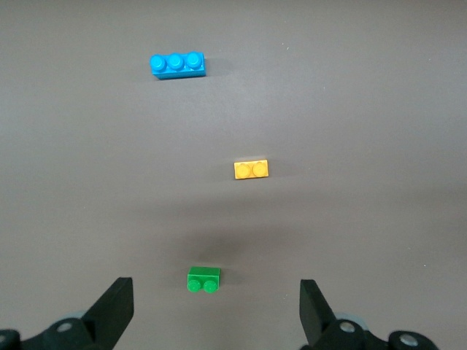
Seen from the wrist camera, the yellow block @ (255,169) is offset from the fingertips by 0.05m right.
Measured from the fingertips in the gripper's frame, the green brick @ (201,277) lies 0.06m left, 0.17m down and 0.38m forward.
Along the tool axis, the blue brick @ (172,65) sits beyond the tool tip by 0.35m.
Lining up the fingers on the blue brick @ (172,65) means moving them 0.10m left and 0.23m up.
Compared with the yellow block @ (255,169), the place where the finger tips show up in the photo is lower.
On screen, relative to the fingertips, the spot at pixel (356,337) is lower.
